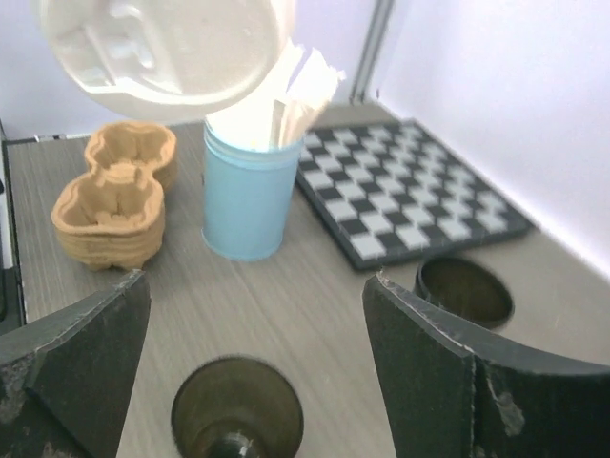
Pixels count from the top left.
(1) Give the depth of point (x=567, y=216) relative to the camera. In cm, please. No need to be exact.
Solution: 66 cm
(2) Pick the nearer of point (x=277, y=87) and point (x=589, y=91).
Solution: point (x=277, y=87)
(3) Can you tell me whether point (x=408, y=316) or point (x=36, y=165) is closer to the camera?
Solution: point (x=408, y=316)
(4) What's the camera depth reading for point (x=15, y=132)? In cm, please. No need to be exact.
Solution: 65 cm
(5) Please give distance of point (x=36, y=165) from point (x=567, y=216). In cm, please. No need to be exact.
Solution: 79 cm
